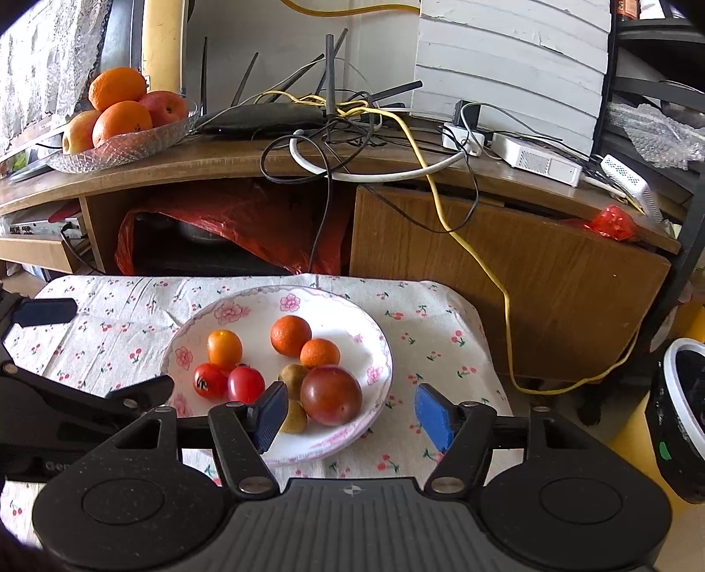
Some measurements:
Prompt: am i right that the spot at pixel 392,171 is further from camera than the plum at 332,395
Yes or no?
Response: Yes

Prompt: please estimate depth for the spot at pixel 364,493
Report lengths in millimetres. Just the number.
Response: 54

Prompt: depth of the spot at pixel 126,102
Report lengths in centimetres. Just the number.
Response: 25.7

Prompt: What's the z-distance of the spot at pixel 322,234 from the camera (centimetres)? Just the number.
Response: 47.7

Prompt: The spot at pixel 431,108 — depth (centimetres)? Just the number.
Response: 50.9

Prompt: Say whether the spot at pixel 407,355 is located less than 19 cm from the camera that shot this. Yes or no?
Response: No

